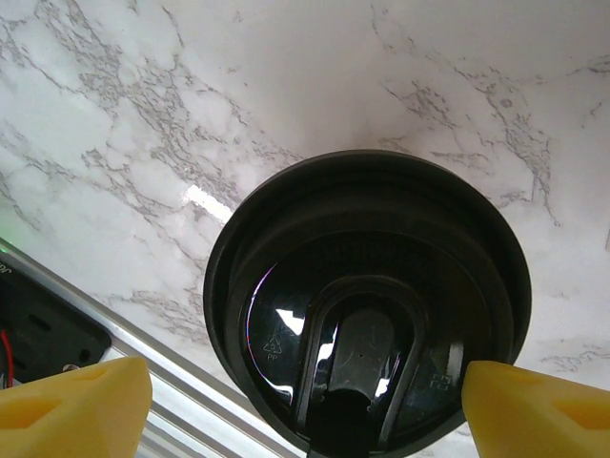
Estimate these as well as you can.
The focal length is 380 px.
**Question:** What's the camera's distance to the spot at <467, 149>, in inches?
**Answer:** 7.5

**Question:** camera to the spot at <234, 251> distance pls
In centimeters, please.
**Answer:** 10.0

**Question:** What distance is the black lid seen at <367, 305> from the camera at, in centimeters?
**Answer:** 8.8

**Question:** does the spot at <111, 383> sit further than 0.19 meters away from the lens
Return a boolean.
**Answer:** False

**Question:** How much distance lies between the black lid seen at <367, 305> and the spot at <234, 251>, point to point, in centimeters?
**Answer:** 3.8

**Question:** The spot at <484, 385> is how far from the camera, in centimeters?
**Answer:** 8.3

